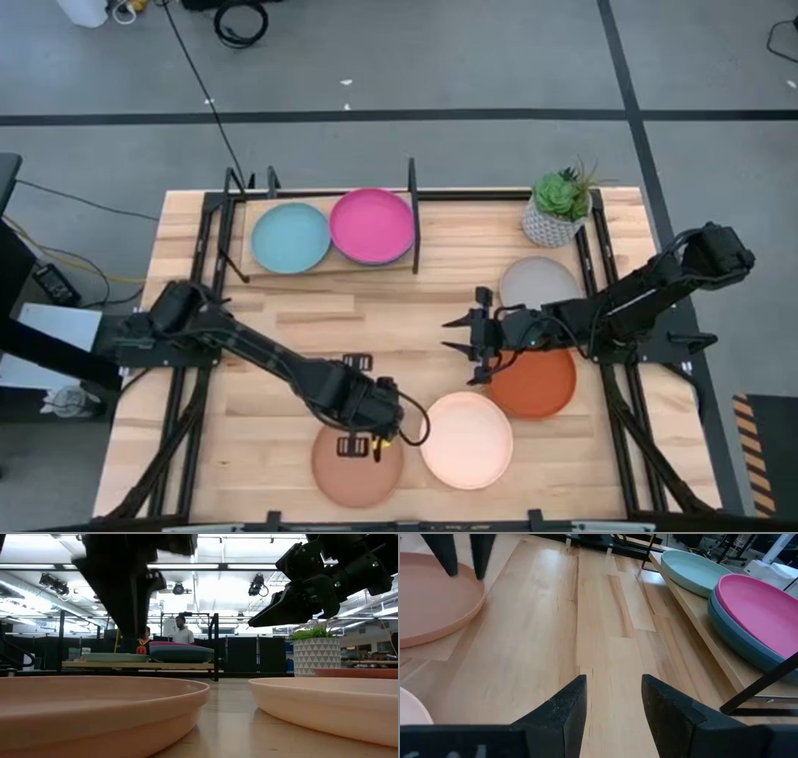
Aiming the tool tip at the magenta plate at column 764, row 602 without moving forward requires 277 millimetres right and 7 millimetres up.
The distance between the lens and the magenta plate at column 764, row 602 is 344 millimetres.
